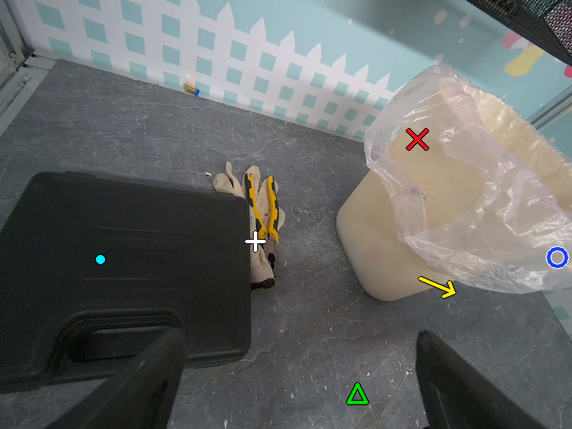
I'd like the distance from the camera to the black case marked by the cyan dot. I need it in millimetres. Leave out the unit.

241

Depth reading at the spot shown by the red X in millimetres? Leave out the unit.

237

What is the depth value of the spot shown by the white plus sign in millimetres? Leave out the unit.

343

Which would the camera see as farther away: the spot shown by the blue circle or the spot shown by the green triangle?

spot shown by the green triangle

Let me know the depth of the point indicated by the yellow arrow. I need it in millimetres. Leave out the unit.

475

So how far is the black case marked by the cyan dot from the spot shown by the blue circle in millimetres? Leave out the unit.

394

